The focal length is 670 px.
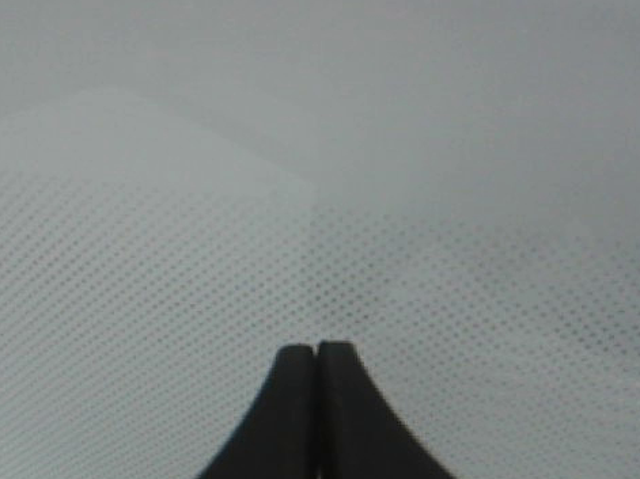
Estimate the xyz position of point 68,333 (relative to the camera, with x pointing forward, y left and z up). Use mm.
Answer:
(225, 84, -31)

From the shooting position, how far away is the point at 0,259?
21.0 cm

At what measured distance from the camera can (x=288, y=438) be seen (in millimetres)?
86

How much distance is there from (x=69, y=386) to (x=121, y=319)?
3.2cm

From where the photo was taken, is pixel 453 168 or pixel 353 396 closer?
pixel 353 396

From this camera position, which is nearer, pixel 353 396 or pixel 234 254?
pixel 353 396

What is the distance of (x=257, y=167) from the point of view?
0.223 metres

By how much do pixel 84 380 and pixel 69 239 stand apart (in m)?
0.056

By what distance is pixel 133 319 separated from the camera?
0.232 metres

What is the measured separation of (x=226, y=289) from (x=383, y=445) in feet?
0.535

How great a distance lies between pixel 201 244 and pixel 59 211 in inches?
1.81

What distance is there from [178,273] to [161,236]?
0.016 meters

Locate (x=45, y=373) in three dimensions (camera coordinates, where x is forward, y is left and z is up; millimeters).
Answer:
(230, 93, -46)

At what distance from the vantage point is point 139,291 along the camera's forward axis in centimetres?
22.7

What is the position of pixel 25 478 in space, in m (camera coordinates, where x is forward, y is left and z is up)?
(0.253, 0.110, -0.089)

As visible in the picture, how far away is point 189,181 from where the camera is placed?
0.217m

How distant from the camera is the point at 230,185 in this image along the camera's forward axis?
222 mm

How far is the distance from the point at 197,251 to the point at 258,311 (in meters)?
0.039

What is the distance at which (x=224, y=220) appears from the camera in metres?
0.226

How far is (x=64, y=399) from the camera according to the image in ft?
0.784
